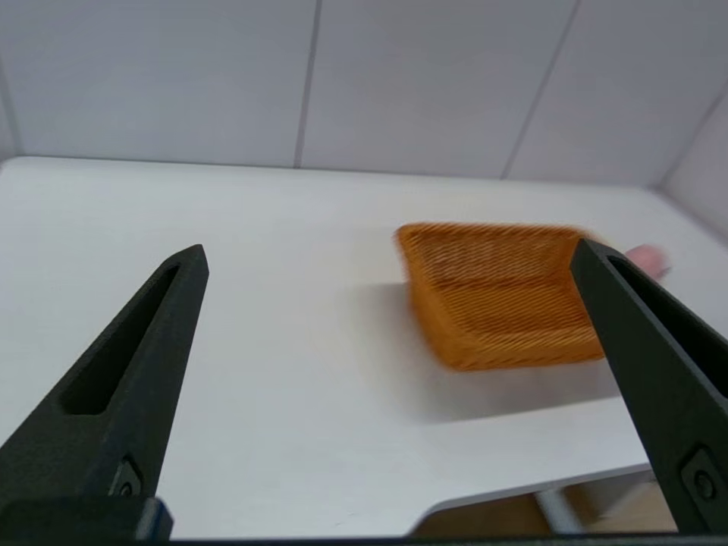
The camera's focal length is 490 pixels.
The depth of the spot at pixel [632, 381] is 9.6 cm.
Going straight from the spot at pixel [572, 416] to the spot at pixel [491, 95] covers 46.7 cm.
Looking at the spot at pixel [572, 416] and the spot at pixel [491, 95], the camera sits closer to the spot at pixel [572, 416].
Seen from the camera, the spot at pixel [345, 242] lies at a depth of 58.1 cm.
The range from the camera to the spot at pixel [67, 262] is 46.6 cm.
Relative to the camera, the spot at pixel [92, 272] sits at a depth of 46.4 cm.
